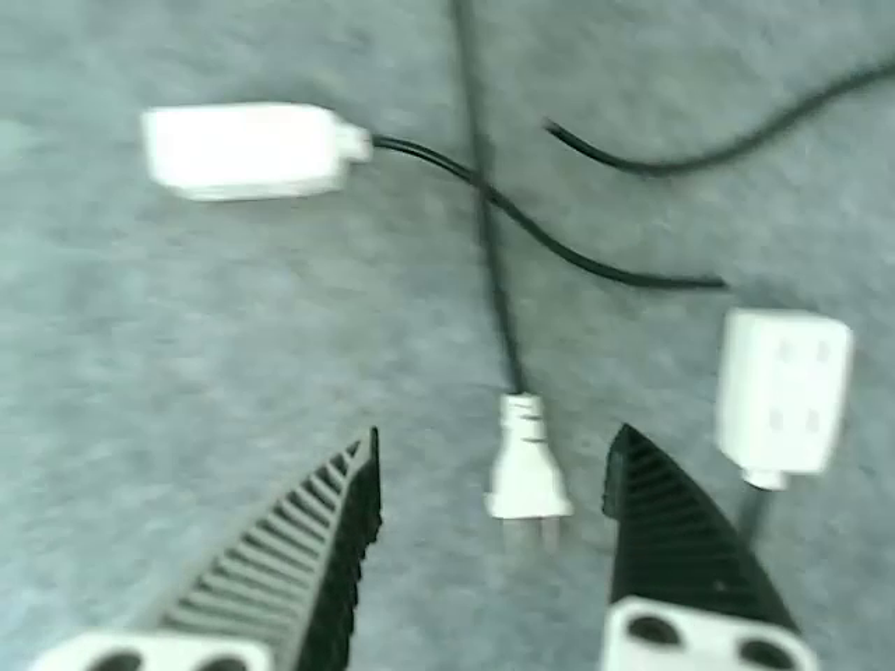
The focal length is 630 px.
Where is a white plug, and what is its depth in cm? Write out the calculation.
Position in the image: (527, 477)
Endpoints: (525, 393), (530, 517)
Size in pixels = sqrt((530 - 525)^2 + (517 - 393)^2) = 124 px
Actual size ≈ 4.1 cm
Distance = focal length * actual size / size in pixels = 630 * 4.1 / 124 = 20.8 cm
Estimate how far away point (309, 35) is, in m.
0.203
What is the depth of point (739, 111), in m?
0.211
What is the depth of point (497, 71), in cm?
20.7
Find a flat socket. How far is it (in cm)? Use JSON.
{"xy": [249, 148], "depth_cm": 17.7}
